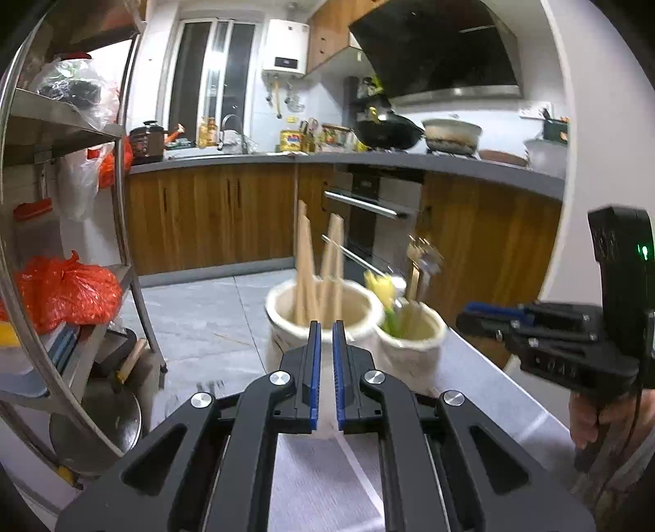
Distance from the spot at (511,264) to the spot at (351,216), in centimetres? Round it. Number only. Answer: 70
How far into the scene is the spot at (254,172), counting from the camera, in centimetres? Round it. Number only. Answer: 143
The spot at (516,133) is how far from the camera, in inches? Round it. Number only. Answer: 29
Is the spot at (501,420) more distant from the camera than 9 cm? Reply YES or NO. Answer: YES
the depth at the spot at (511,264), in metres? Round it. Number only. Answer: 0.44
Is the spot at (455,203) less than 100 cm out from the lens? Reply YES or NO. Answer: YES
